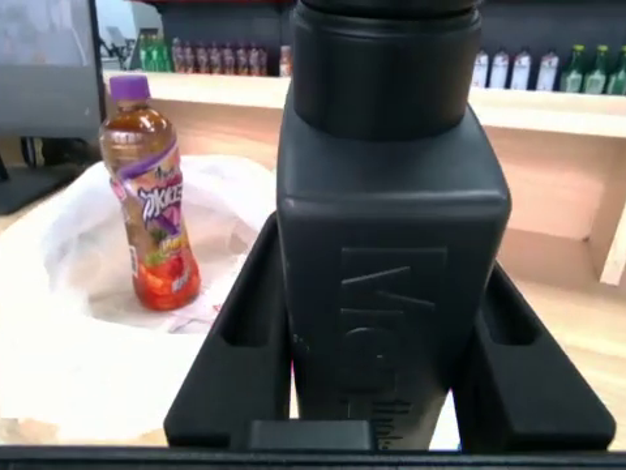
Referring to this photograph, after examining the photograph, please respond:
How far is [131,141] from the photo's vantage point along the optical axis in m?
0.367

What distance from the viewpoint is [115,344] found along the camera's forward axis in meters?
0.344

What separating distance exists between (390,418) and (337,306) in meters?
0.040

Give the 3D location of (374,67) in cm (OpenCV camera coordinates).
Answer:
(0.9, -2.4, 6.2)

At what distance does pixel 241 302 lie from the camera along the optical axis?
91mm

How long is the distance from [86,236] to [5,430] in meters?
0.193

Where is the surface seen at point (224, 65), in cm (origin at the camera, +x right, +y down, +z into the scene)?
(-42.7, -81.9, 210.7)

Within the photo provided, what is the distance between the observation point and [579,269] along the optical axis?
0.486 meters

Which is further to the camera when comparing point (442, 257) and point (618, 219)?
point (618, 219)

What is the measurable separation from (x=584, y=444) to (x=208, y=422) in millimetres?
58

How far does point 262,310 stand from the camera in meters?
0.091

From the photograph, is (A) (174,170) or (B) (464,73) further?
(A) (174,170)

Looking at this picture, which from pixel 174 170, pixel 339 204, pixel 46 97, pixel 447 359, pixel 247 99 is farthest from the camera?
pixel 46 97

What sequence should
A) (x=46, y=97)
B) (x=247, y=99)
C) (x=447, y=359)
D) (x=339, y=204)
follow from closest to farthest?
1. (x=339, y=204)
2. (x=447, y=359)
3. (x=247, y=99)
4. (x=46, y=97)

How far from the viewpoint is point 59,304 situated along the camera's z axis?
0.364m

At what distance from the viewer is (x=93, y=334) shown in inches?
13.62

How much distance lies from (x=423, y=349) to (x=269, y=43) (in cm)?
237.2

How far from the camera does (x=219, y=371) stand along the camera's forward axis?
7.6 centimetres

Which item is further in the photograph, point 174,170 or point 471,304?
point 174,170

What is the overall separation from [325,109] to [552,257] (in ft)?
1.745

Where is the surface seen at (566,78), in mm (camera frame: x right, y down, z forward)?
(989, -608, 1626)

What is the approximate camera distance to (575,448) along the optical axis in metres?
0.063

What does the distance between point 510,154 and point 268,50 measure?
6.387ft
